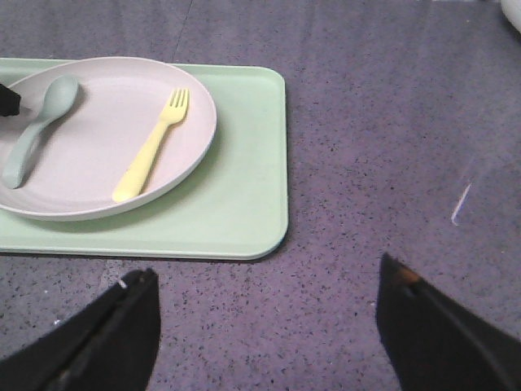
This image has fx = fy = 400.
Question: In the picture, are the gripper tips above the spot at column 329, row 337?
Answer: Yes

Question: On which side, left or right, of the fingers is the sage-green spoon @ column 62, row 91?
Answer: Left

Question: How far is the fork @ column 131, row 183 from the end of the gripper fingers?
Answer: 26.1 cm

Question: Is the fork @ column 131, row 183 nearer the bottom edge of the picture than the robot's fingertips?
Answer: No

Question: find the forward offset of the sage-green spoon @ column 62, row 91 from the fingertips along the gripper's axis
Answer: 33.2 cm

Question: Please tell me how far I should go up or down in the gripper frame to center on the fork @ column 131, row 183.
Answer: Down: 5.0 cm

